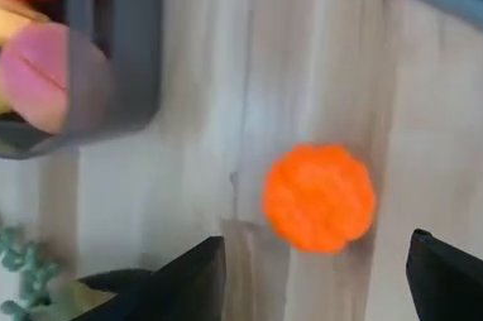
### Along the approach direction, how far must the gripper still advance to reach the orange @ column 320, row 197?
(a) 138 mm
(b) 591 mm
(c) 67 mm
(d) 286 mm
c

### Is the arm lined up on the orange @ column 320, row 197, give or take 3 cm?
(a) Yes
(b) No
a

